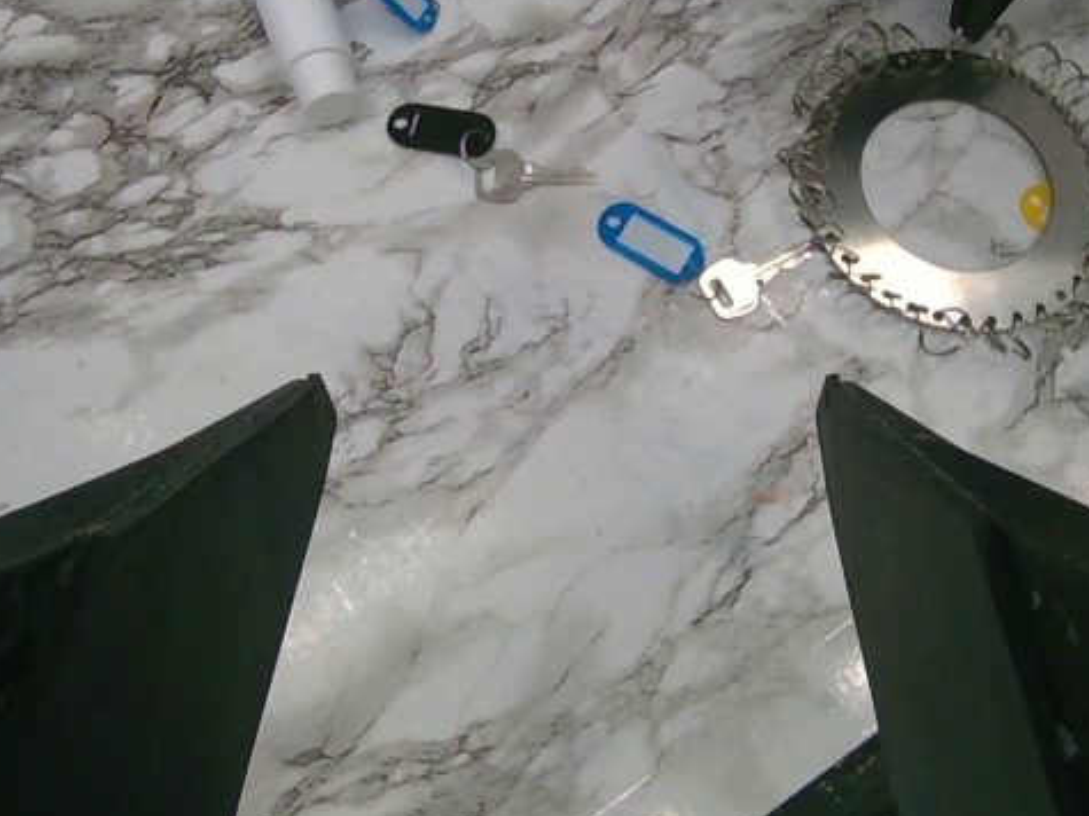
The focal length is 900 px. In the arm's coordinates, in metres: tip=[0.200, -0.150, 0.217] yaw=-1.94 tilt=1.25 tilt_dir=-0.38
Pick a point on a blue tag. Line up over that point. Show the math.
Blue tag: pixel (633, 232)
Spot straight below the gripper: (572, 540)
Offset right in the image ≈ 0.025 m
Offset up in the image ≈ 0.127 m
Image right, in the arm's axes = (cos(yaw), sin(yaw)) = (cos(-1.94), sin(-1.94)) = (-0.361, -0.933)
Image up, in the arm's axes = (-sin(yaw), cos(yaw)) = (0.933, -0.361)
Move = offset right · image right + offset up · image up = 0.025 · (-0.361, -0.933) + 0.127 · (0.933, -0.361) = (0.109, -0.069) m
Target = tip + move = (0.200, -0.150) + (0.109, -0.069) = (0.309, -0.219) m
Length of the move = √(0.109² + (-0.069)²) = 0.129 m
Already lined up (within 0.02 m)? 0.129 ≥ 0.02, so no
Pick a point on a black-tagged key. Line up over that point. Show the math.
Black-tagged key: pixel (429, 129)
Spot straight below the gripper: (572, 540)
Offset right in the image ≈ -0.065 m
Offset up in the image ≈ 0.173 m
Image right, in the arm's axes = (cos(yaw), sin(yaw)) = (cos(-1.94), sin(-1.94)) = (-0.361, -0.933)
Image up, in the arm's axes = (-sin(yaw), cos(yaw)) = (0.933, -0.361)
Move = offset right · image right + offset up · image up = -0.065 · (-0.361, -0.933) + 0.173 · (0.933, -0.361) = (0.185, -0.002) m
Target = tip + move = (0.200, -0.150) + (0.185, -0.002) = (0.385, -0.152) m
Length of the move = √(0.185² + (-0.002)²) = 0.185 m
Already lined up (within 0.02 m)? 0.185 ≥ 0.02, so no
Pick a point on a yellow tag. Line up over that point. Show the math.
Yellow tag: pixel (1035, 205)
Spot straight below the gripper: (572, 540)
Offset right in the image ≈ 0.205 m
Offset up in the image ≈ 0.145 m
Image right, in the arm's axes = (cos(yaw), sin(yaw)) = (cos(-1.94), sin(-1.94)) = (-0.361, -0.933)
Image up, in the arm's axes = (-sin(yaw), cos(yaw)) = (0.933, -0.361)
Move = offset right · image right + offset up · image up = 0.205 · (-0.361, -0.933) + 0.145 · (0.933, -0.361) = (0.061, -0.244) m
Target = tip + move = (0.200, -0.150) + (0.061, -0.244) = (0.261, -0.394) m
Length of the move = √(0.061² + (-0.244)²) = 0.252 m
Already lined up (within 0.02 m)? 0.252 ≥ 0.02, so no
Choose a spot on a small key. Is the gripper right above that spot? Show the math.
Small key: pixel (730, 285)
Spot straight below the gripper: (572, 540)
Offset right in the image ≈ 0.065 m
Offset up in the image ≈ 0.104 m
Image right, in the arm's axes = (cos(yaw), sin(yaw)) = (cos(-1.94), sin(-1.94)) = (-0.361, -0.933)
Image up, in the arm's axes = (-sin(yaw), cos(yaw)) = (0.933, -0.361)
Move = offset right · image right + offset up · image up = 0.065 · (-0.361, -0.933) + 0.104 · (0.933, -0.361) = (0.074, -0.098) m
Target = tip + move = (0.200, -0.150) + (0.074, -0.098) = (0.274, -0.248) m
Length of the move = √(0.074² + (-0.098)²) = 0.123 m
Lined up (within 0.02 m)? 0.123 ≥ 0.02, so no
